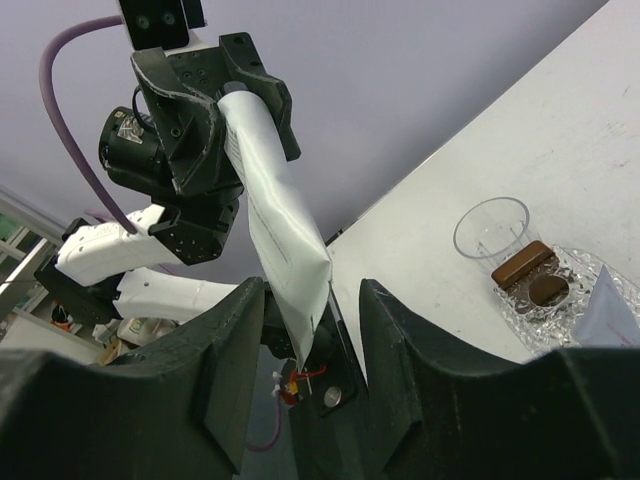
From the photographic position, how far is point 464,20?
66.9 cm

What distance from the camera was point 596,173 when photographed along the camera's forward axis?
1.570 ft

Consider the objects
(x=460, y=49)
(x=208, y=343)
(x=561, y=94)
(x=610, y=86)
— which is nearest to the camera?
(x=208, y=343)

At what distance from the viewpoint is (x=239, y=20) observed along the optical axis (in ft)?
1.992

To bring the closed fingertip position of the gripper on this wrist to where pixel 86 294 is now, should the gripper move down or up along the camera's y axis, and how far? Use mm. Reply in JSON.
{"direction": "down", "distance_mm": 54}

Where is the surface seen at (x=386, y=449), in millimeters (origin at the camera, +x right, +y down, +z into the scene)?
(16, 51, 94)

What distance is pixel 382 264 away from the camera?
2.134 feet

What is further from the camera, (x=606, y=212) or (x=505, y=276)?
(x=606, y=212)

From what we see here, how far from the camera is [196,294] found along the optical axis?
53.4 centimetres

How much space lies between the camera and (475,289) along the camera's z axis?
50.2 cm

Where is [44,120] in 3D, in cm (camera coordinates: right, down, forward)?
(-44.1, -19.1, 62.8)

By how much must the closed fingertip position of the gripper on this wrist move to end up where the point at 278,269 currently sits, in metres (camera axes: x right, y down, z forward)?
(-0.010, -0.009, -0.020)

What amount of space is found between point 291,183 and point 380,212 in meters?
0.609

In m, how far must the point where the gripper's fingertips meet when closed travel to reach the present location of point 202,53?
0.206

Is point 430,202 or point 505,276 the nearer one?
point 505,276

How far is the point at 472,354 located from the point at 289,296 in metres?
0.062

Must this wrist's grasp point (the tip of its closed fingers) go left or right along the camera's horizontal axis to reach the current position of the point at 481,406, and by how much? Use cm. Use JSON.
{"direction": "right", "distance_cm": 2.3}

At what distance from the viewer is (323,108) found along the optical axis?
2.316ft

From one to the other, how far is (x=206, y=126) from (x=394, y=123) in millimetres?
604

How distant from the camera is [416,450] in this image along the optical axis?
6.8 centimetres

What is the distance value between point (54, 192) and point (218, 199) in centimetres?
50.2

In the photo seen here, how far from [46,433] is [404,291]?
1.865ft

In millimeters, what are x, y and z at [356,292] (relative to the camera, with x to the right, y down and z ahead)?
(64, 89, 653)

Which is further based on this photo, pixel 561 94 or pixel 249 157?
pixel 561 94

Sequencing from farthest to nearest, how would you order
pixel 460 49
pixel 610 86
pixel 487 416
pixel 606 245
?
pixel 460 49 > pixel 610 86 > pixel 606 245 > pixel 487 416

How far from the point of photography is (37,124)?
0.629 meters

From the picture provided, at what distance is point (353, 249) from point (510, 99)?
0.376 meters
